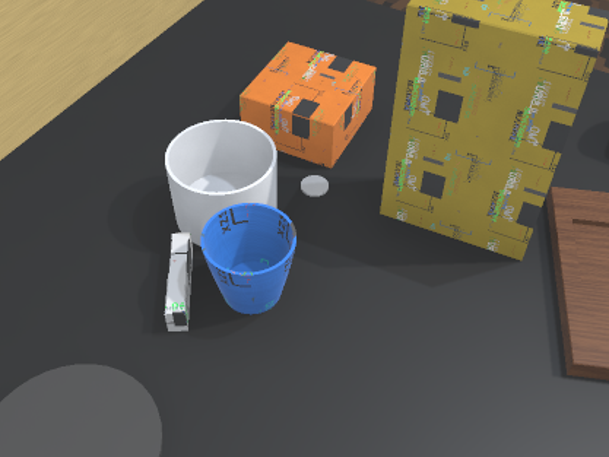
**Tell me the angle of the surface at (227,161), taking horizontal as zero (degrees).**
89

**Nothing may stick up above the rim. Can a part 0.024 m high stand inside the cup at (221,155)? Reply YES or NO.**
YES.

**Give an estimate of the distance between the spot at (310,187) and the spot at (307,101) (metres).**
0.061

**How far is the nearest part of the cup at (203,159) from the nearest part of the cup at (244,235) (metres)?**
0.007

